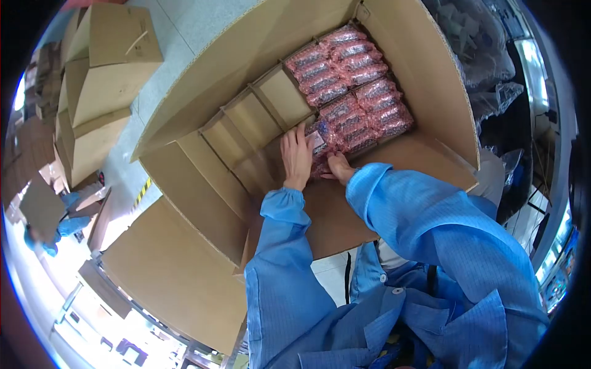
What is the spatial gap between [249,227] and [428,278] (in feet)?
1.73

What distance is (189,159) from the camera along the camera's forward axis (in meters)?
0.50

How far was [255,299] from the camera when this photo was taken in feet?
0.81

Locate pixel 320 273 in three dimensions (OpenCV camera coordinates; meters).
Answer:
(0.184, 0.637, 1.218)

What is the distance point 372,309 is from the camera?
218 mm

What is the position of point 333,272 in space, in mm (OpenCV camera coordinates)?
(258, 589, 1134)

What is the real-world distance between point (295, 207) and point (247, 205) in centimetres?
26.9

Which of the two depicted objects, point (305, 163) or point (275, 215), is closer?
point (275, 215)

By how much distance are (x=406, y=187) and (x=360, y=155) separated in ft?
0.91

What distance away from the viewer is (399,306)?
0.573ft

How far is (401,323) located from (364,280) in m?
0.28

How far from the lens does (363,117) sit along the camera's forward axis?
472mm

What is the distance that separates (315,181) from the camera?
0.59 meters

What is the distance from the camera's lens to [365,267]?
44.1 centimetres

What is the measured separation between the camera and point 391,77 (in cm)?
41.7

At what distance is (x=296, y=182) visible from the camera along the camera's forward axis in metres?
0.43

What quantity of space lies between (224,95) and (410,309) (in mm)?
613

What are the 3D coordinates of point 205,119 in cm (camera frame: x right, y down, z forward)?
(-28.2, -20.2, 53.4)

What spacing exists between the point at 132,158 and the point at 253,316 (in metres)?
0.41
